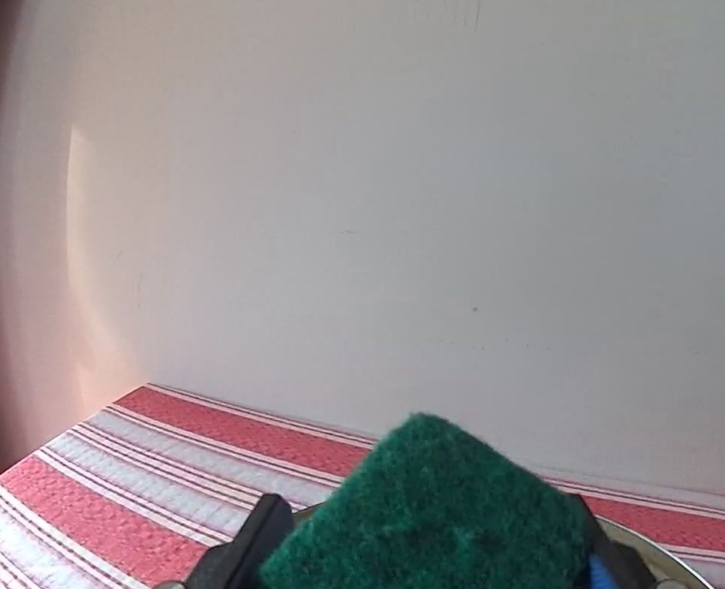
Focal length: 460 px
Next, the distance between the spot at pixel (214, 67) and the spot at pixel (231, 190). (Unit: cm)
Approximately 13.2 centimetres.
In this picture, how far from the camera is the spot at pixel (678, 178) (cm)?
Approximately 29.5 centimetres.
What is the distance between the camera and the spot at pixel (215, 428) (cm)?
Approximately 40.7 centimetres.
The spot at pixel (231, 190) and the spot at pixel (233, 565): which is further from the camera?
The spot at pixel (231, 190).
